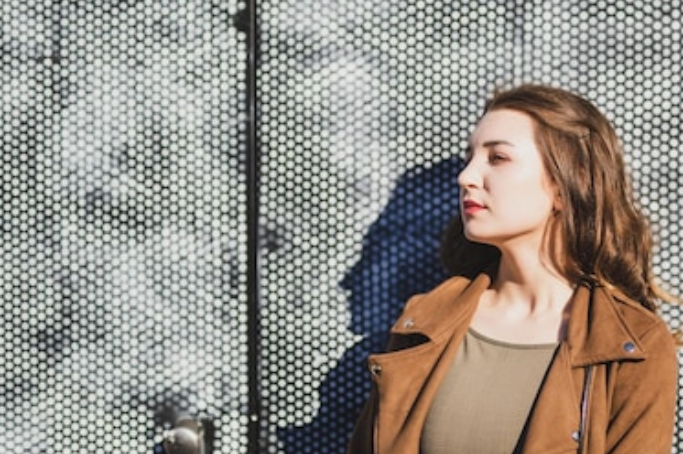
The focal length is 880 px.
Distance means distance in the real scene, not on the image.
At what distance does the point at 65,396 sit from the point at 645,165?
5.10 ft

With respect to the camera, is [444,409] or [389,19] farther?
[389,19]

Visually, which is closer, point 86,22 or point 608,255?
point 608,255

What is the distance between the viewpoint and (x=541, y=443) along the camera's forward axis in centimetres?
148

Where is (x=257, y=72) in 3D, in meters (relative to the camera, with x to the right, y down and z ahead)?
(-0.21, -0.38, 2.19)

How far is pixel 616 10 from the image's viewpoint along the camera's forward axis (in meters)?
2.01

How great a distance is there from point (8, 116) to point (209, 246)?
24.6 inches

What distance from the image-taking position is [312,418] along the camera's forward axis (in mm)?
2183

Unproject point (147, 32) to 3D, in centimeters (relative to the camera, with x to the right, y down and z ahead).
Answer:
(-48, -49, 225)

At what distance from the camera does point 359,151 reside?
2.15m

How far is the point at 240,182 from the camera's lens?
2.20m

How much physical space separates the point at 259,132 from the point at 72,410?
2.81 feet

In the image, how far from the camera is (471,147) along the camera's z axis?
1.72 m

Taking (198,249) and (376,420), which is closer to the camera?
(376,420)

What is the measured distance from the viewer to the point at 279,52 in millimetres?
2177

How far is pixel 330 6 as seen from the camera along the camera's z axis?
84.7 inches

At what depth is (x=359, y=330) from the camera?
215cm

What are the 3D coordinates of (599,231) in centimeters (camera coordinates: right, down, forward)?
(49, 1, 164)

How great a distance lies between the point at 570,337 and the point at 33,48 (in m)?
1.56

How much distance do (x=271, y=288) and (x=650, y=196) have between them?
3.08 feet

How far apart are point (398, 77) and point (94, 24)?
2.58ft
